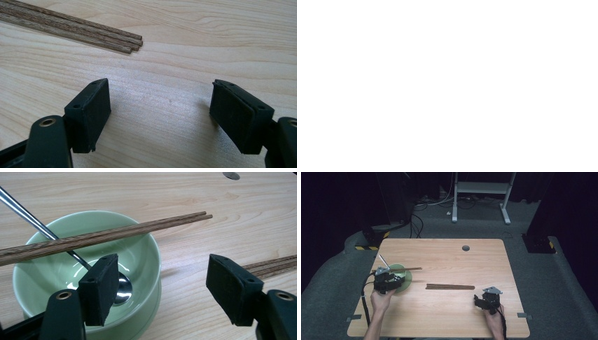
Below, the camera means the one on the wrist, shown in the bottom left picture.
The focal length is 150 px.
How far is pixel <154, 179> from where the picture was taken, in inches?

About 13.6 inches.

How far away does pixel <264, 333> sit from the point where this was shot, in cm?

About 6.1 centimeters.

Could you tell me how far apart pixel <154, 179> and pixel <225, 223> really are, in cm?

About 18.1 centimeters.

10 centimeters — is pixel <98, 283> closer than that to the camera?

Yes.

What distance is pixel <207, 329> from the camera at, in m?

About 0.181 meters.

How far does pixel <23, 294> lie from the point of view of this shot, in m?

About 0.112 meters.

